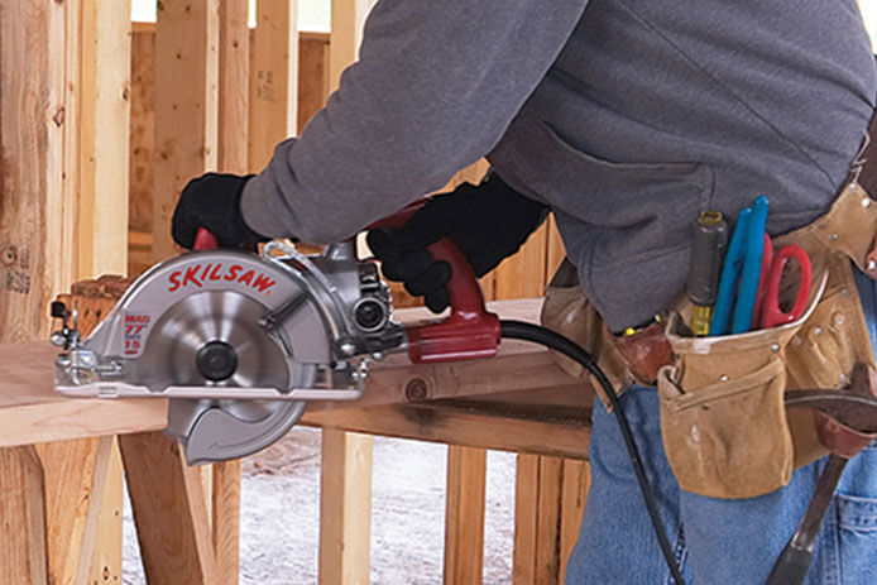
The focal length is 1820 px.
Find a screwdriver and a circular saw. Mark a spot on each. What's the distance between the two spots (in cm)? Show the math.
Screwdriver: pixel (705, 268), depth ≈ 168.5 cm
Circular saw: pixel (257, 340), depth ≈ 180.8 cm
Offset across the image ≈ 43.4 cm
Depth offset = 180.8 − 168.5 = 12.3 cm
Straight-line distance = √(offset across the image² + depth offset²) = √(43.4² + 12.3²) = 45.1 cm
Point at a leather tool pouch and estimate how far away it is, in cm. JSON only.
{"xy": [581, 330], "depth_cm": 200.2}
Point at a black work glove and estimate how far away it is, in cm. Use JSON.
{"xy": [466, 226], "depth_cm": 200.3}
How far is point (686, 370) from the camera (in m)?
1.712
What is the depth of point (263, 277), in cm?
179.2
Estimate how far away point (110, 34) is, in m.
2.803
